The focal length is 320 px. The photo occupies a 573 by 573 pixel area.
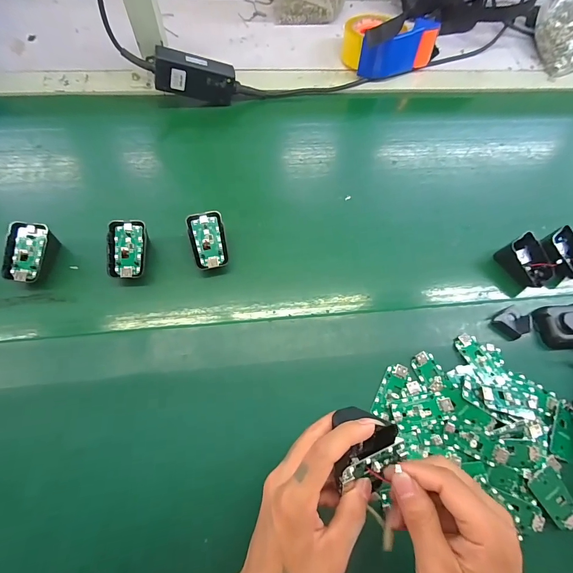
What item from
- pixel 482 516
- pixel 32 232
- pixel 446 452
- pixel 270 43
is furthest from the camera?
pixel 270 43

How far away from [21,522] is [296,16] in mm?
859

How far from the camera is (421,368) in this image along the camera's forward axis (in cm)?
37.1

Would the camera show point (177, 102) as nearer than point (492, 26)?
Yes

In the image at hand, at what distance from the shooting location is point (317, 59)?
1.911 feet

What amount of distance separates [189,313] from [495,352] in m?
0.371

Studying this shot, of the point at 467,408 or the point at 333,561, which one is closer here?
the point at 333,561

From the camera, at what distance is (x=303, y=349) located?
366 millimetres

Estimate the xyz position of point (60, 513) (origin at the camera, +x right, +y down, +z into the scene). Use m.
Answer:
(-0.212, 0.213, 0.299)

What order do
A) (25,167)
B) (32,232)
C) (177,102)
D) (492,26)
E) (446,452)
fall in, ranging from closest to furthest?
(446,452), (32,232), (25,167), (177,102), (492,26)

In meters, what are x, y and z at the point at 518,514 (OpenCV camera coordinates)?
(0.233, 0.229, 0.320)

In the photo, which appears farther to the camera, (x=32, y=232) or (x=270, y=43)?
(x=270, y=43)

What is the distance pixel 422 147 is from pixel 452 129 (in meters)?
0.079

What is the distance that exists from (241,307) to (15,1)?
777 millimetres

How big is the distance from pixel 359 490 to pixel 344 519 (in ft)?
0.075

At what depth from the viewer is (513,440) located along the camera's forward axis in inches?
13.12

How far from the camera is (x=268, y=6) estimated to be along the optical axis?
0.650m

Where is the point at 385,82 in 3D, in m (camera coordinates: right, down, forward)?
(0.177, -0.364, 0.568)

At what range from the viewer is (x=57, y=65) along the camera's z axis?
0.551m

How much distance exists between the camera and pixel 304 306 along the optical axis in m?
0.400

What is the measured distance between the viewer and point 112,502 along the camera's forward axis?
311mm

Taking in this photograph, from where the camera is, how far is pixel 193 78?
1.570ft

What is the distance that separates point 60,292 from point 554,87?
2.956ft
